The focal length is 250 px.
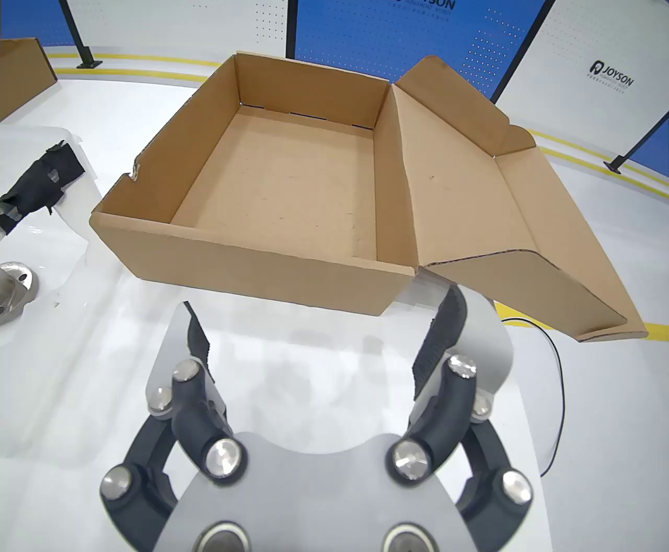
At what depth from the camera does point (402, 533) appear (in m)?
0.046

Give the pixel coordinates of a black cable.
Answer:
(562, 390)

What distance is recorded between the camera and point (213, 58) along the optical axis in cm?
152.2

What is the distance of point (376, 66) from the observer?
61.32 inches

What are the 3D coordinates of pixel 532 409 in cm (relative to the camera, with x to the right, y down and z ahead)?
(71.0, 44.5, 82.5)

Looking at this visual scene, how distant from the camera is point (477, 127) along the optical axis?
353 millimetres

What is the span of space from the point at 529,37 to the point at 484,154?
1.840 metres

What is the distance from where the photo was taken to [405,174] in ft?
0.714

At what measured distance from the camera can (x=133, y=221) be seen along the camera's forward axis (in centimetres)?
15.1

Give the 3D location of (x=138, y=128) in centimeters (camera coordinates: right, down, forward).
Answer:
(-24.7, -20.0, 31.7)

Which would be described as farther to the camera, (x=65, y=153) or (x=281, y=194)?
(x=281, y=194)

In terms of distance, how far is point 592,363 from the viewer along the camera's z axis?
3.193 ft

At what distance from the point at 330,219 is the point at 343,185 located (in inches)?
2.39

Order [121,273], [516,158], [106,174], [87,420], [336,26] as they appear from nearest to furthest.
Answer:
[87,420], [121,273], [106,174], [516,158], [336,26]

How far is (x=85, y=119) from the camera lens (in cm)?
31.6

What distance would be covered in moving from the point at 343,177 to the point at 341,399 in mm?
244

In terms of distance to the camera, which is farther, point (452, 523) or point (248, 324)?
point (248, 324)

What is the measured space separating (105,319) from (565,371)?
1.381 metres
